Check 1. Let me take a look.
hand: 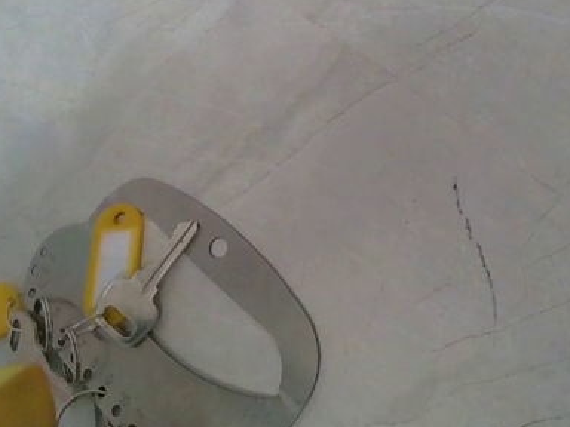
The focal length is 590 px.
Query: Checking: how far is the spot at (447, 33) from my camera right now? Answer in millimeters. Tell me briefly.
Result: Around 195 millimeters.
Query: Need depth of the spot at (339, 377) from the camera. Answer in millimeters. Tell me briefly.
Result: Depth: 190 millimeters.
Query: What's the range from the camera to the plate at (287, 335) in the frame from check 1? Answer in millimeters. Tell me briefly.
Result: The depth is 201 millimeters.
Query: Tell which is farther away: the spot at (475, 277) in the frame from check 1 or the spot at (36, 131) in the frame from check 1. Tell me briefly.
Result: It would be the spot at (36, 131) in the frame from check 1.
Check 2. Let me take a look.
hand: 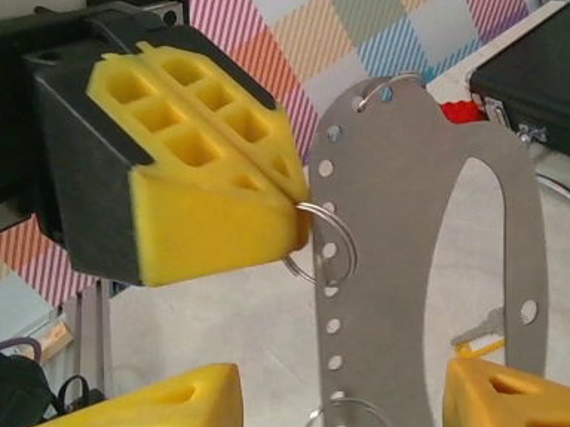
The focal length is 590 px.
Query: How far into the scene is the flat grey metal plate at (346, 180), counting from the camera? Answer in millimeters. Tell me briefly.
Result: Roughly 142 millimeters from the viewpoint.
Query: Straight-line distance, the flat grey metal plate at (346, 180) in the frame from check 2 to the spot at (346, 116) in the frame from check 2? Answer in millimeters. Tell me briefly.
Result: About 16 millimeters apart.
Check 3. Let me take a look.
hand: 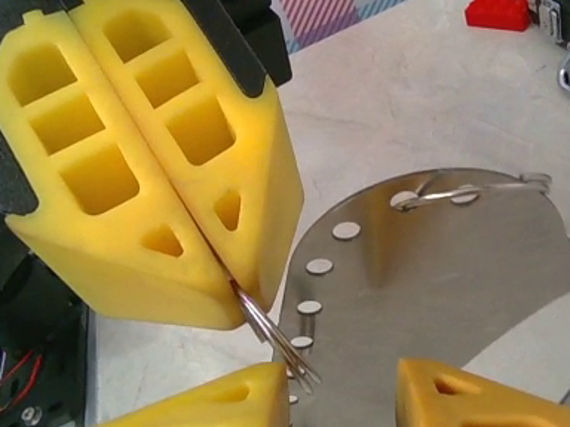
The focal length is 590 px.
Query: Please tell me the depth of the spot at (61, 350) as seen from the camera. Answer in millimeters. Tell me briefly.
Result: Approximately 480 millimeters.
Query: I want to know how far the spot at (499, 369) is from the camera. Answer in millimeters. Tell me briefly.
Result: Looks like 346 millimeters.
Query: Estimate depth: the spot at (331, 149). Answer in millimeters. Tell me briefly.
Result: Maybe 540 millimeters.
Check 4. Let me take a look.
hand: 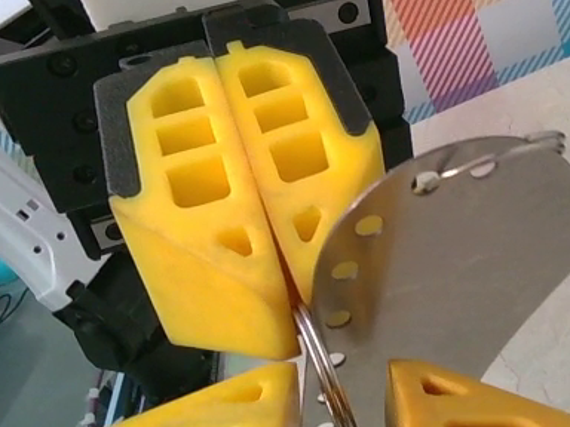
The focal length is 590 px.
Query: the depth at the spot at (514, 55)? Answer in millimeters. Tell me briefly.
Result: I'd estimate 695 millimeters.
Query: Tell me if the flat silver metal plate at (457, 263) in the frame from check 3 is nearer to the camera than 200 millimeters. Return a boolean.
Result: false
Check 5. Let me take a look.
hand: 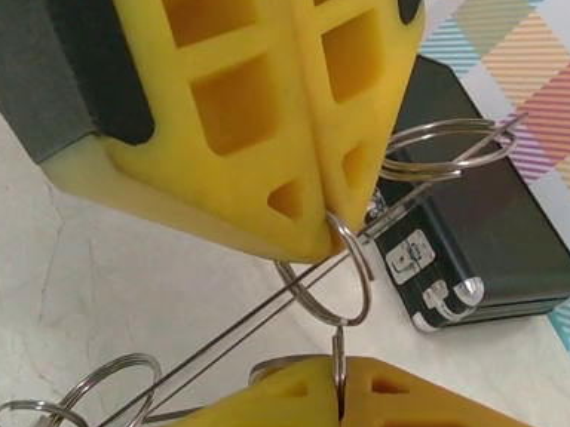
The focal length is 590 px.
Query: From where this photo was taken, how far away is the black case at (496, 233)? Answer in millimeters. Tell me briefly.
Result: Roughly 472 millimeters from the viewpoint.
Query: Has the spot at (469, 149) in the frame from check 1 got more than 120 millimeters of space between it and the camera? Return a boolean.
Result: true
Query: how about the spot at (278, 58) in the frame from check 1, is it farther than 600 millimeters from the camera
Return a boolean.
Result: false
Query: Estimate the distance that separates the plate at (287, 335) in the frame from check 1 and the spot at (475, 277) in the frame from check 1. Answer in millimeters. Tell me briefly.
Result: About 66 millimeters.
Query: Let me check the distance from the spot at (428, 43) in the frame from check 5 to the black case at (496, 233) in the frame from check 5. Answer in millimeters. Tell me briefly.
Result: Estimated: 402 millimeters.
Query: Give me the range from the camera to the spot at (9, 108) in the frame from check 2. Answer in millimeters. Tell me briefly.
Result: Depth: 156 millimeters.
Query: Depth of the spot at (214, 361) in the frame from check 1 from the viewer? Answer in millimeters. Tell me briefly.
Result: I'd say 213 millimeters.
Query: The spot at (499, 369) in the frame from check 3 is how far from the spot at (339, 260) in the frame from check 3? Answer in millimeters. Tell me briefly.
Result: 146 millimeters or so.
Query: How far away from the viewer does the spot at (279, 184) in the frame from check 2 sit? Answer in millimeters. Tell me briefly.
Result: Looks like 140 millimeters.
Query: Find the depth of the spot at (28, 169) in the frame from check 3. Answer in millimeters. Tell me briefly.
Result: Roughly 99 millimeters.
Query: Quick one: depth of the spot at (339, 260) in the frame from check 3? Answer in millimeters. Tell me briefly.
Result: The camera is 448 millimeters from the spot at (339, 260) in the frame from check 3.
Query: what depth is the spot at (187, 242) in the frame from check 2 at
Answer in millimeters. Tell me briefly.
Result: The spot at (187, 242) in the frame from check 2 sits about 138 millimeters away.
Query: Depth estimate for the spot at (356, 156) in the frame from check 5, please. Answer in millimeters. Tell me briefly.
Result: I'd estimate 86 millimeters.
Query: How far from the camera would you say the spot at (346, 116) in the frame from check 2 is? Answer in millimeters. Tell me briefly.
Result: The camera is 140 millimeters from the spot at (346, 116) in the frame from check 2.
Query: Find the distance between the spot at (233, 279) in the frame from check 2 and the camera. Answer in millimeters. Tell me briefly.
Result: About 644 millimeters.
